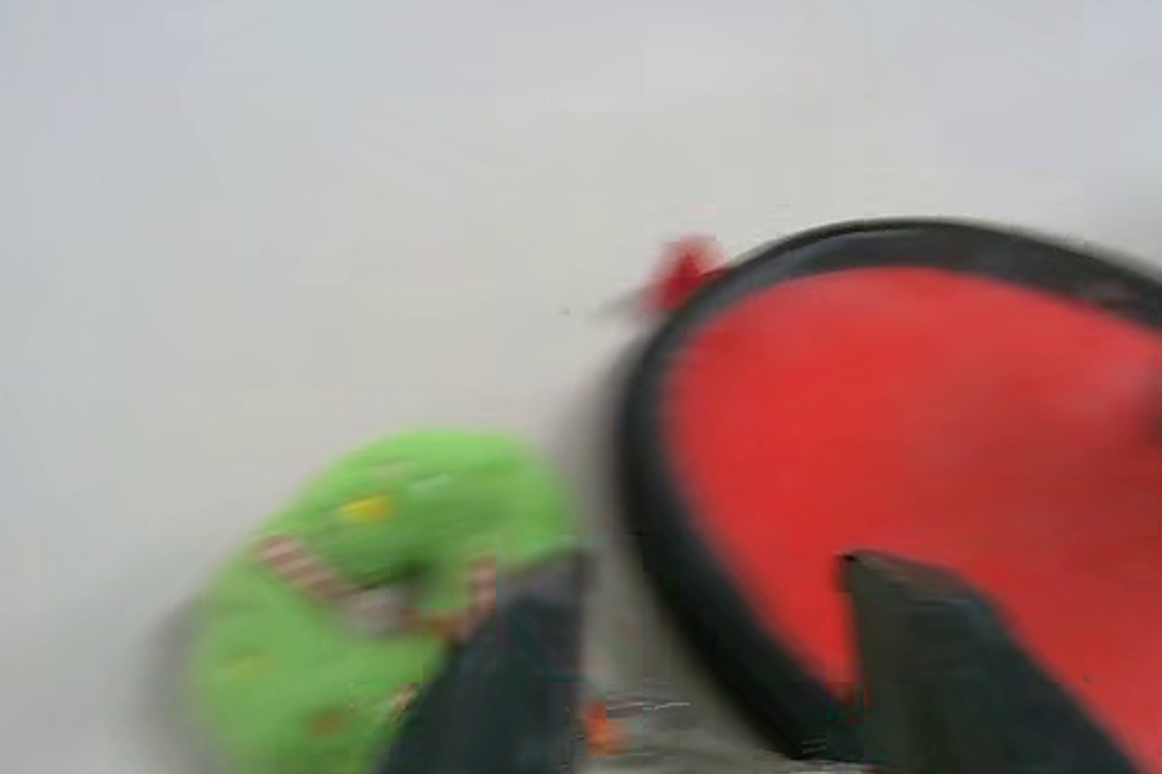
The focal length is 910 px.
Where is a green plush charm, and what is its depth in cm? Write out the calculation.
Location: (334, 614)
Edges: (224, 760), (497, 435)
Span in pixels = √((497 − 224)² + (760 − 435)²) = 424 px
Physical span ≈ 7.8 cm
Distance = focal length × physical span ÷ span in pixels = 910 × 7.8 ÷ 424 = 16.7 cm
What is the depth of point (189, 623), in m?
0.166
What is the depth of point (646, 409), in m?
0.196
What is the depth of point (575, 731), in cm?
7.4
